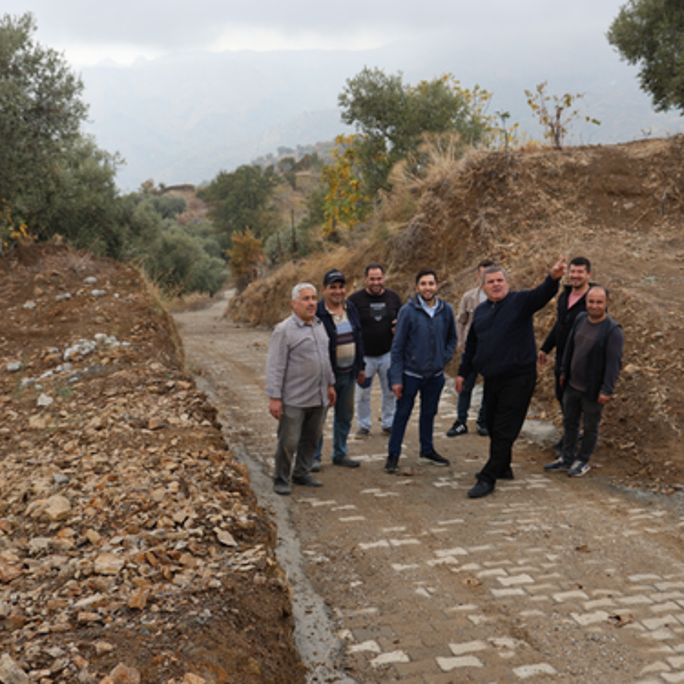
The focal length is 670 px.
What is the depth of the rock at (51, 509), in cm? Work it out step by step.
Edges: (29, 516), (70, 503)
Real span ≈ 29.3 cm
Apparent span = √((70 − 29)² + (516 − 503)²) = 43 px
Distance = focal length × real span / apparent span = 670 × 29.3 / 43 = 456.5 cm
